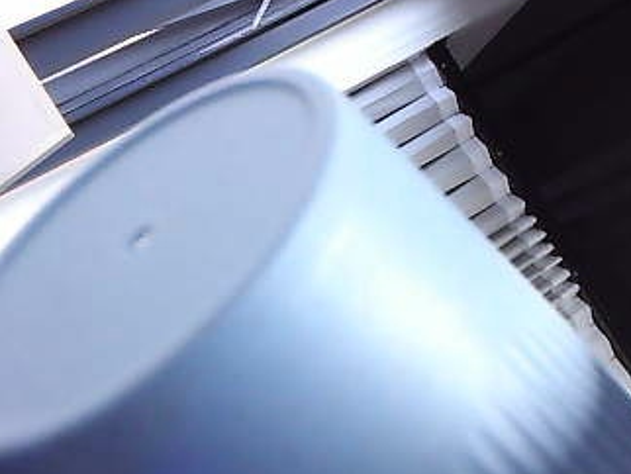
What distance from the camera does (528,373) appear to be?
9.0cm

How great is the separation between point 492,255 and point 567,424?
0.064ft

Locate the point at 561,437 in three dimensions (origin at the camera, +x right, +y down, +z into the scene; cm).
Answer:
(2.4, 2.0, 8.9)

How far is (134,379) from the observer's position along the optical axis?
7.6cm

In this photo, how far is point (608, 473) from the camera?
0.301 feet

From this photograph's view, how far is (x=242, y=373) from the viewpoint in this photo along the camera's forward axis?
0.077 metres

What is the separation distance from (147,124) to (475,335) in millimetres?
47

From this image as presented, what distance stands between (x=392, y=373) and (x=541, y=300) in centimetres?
2.8

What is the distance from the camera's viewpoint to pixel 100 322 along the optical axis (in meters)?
0.084

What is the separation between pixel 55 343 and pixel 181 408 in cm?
1.6

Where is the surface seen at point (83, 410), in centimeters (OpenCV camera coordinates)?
(-1.9, 1.4, 7.7)

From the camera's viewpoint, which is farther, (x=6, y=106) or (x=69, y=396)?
(x=6, y=106)

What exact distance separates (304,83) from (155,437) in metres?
0.039

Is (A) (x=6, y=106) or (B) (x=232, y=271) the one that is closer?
(B) (x=232, y=271)

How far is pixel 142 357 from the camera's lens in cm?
7.7

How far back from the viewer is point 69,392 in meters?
0.079

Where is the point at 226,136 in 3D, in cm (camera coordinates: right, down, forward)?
(-1.0, -1.1, 9.6)

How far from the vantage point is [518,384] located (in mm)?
88

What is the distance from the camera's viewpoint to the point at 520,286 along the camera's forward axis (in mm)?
98
